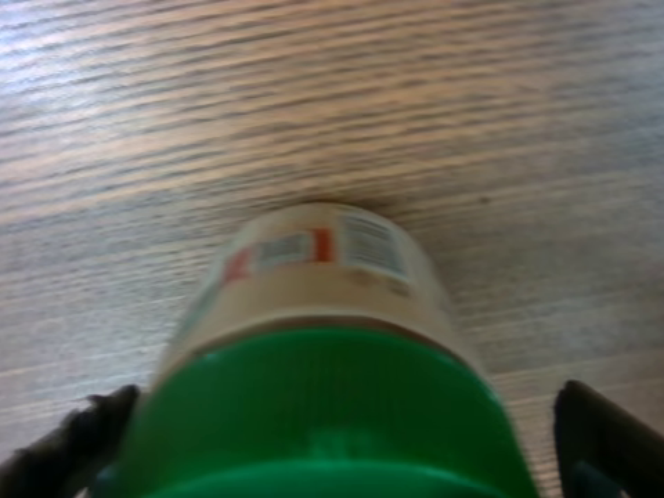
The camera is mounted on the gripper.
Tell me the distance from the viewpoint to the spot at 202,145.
It's 0.116 m away.

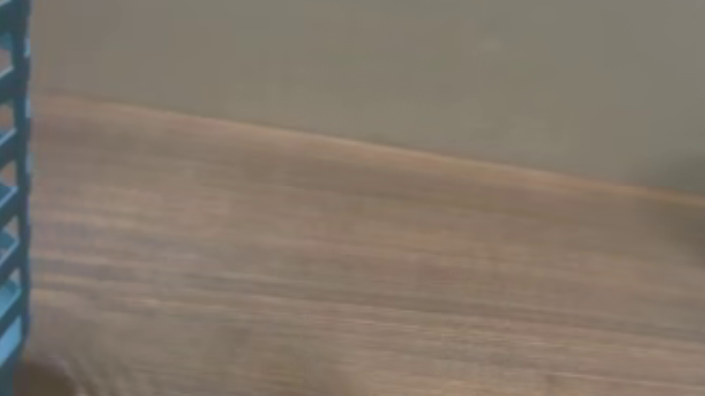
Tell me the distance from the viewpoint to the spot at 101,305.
It's 0.397 m away.

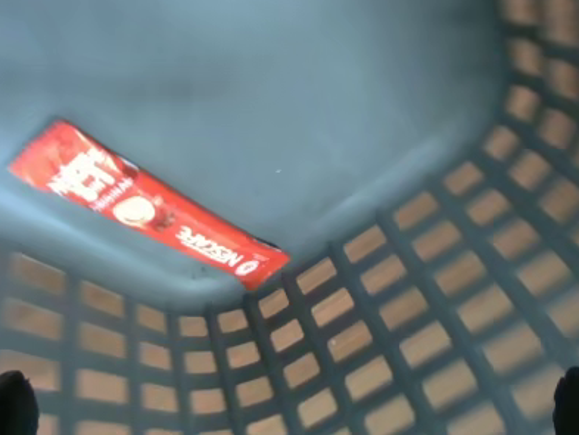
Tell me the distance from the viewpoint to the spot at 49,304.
It's 0.208 m away.

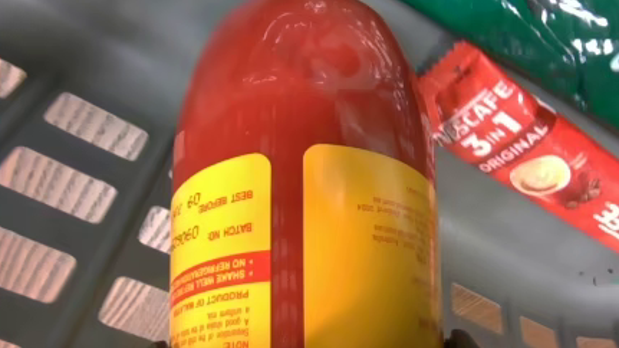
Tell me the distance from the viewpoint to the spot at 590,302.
It's 0.186 m away.

